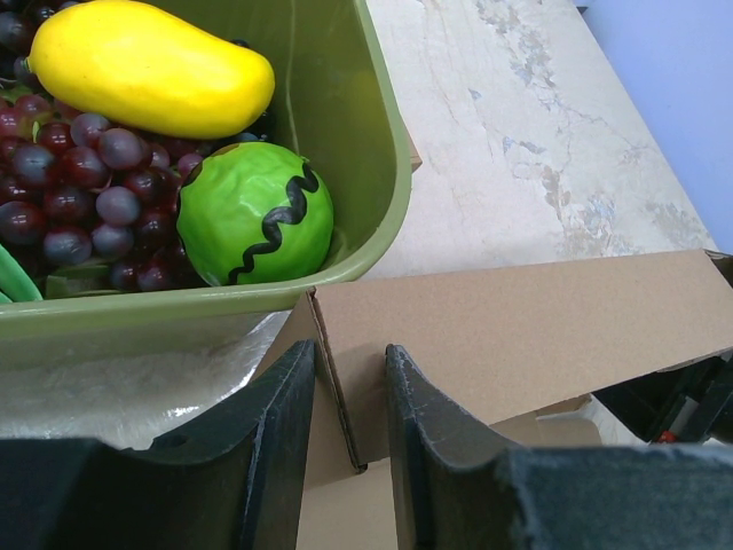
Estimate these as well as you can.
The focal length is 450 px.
measured depth of point (x=359, y=363) = 5.6 inches
point (x=111, y=108) vs point (x=309, y=139) nearer camera = point (x=111, y=108)
point (x=291, y=134) depth (from camera) = 12.0 inches
measured depth of point (x=20, y=52) = 9.7 inches
point (x=542, y=426) depth estimate = 15.5 inches
camera depth of point (x=186, y=40) = 9.3 inches
spatial distance point (x=291, y=134) to point (x=359, y=363) = 8.4 inches
